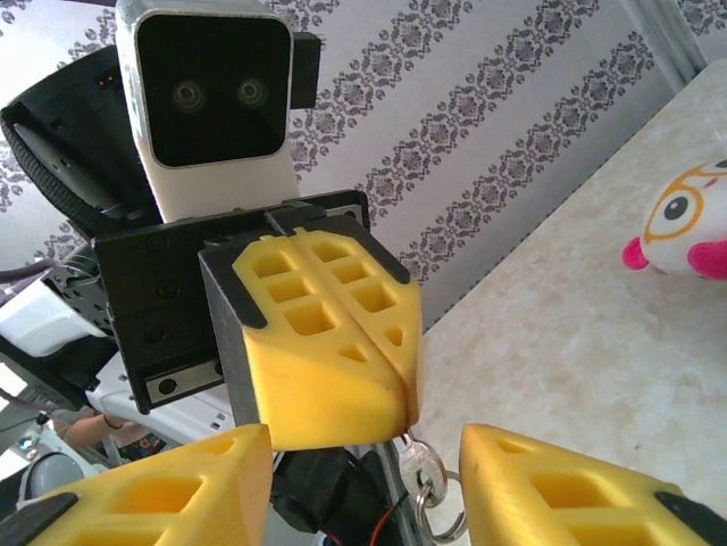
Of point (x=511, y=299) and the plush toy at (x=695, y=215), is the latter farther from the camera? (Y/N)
N
